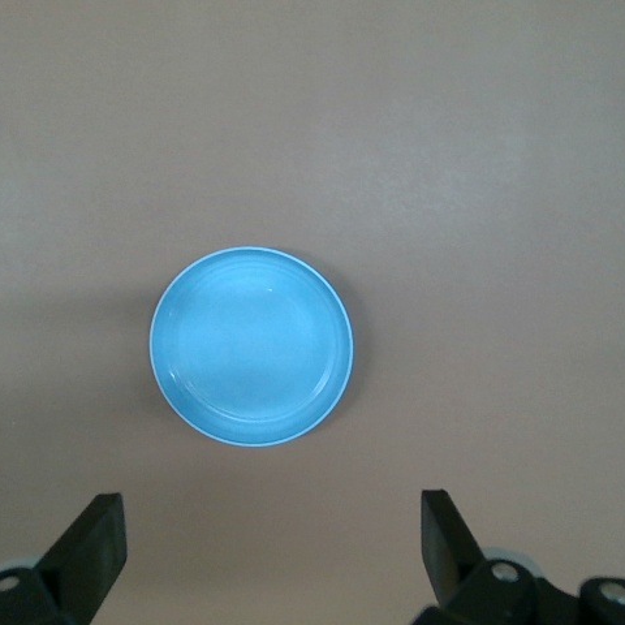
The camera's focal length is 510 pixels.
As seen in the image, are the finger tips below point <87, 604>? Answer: no
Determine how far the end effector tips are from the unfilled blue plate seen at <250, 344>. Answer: roughly 34.6 cm
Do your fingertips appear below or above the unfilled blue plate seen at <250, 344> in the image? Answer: below
